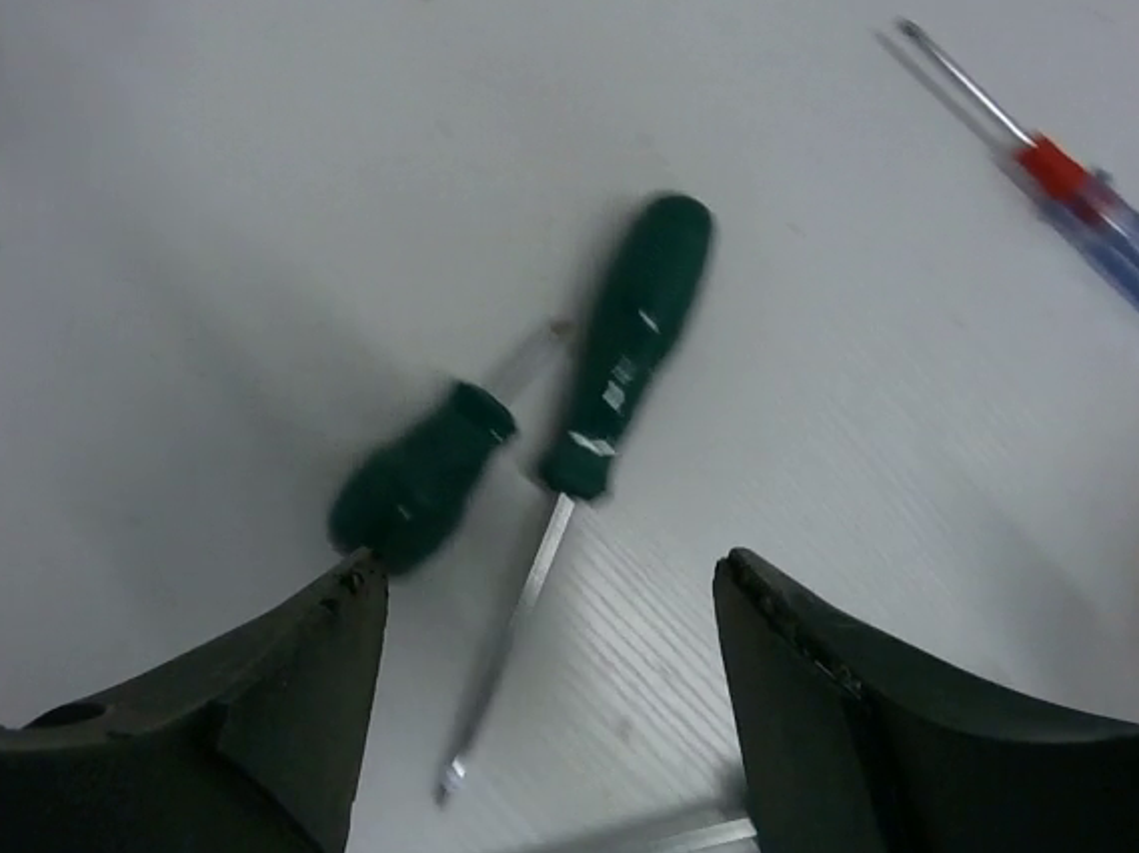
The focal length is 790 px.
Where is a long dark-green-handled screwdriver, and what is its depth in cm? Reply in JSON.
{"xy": [623, 349], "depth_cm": 22.3}
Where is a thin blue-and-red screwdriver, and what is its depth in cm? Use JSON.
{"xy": [1091, 207], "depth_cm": 26.8}
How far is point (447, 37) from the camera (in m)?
0.251
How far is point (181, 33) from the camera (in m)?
0.239
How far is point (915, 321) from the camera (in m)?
0.265
